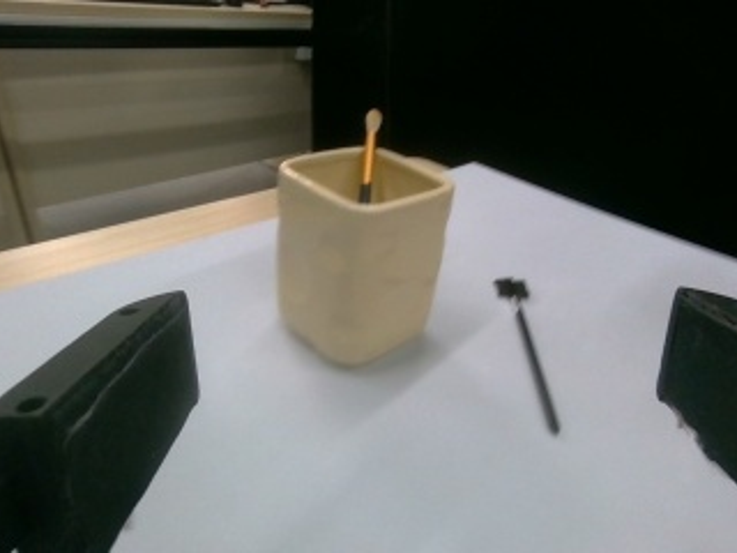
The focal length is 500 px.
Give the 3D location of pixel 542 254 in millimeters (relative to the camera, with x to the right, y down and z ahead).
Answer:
(165, -21, 469)

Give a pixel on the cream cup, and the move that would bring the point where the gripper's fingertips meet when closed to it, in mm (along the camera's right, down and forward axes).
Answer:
[365, 268], offset (-14, -11, 150)

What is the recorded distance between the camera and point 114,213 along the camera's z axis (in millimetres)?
1496

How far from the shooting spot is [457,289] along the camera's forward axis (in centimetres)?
39.9

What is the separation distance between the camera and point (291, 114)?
1814 mm

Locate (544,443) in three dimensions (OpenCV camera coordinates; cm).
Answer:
(9.7, 9.2, 27.1)

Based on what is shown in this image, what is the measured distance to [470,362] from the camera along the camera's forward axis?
323 mm

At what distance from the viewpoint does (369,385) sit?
0.296m

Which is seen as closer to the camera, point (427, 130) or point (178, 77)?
point (427, 130)

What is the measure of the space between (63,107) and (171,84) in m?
0.302

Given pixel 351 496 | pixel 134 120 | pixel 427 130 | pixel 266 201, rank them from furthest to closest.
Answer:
pixel 134 120 → pixel 427 130 → pixel 266 201 → pixel 351 496

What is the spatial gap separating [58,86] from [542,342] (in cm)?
136.0

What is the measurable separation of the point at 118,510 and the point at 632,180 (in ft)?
3.299

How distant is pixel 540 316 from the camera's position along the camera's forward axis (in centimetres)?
37.8

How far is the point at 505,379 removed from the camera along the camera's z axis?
0.314 metres

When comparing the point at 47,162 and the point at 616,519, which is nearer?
the point at 616,519

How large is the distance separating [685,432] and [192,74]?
1.546m

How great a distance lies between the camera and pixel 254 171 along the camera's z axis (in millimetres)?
2075
